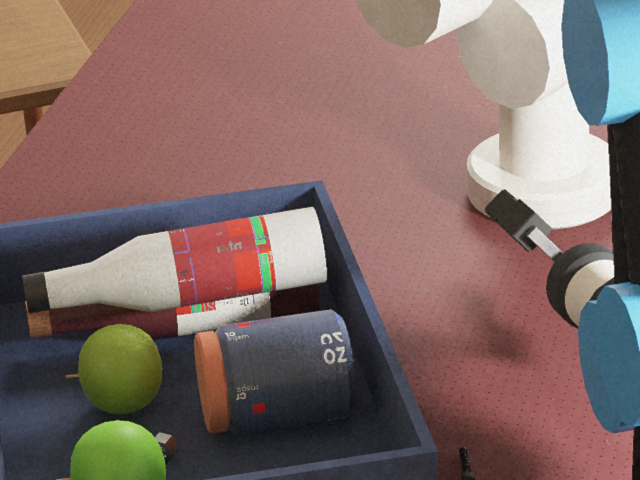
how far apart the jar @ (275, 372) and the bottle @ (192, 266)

0.13 metres

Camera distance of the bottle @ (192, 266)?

1.62 metres

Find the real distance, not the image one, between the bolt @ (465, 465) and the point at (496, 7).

0.43 metres

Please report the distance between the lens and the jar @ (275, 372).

1.55 metres

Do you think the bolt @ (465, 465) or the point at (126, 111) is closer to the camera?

the bolt @ (465, 465)

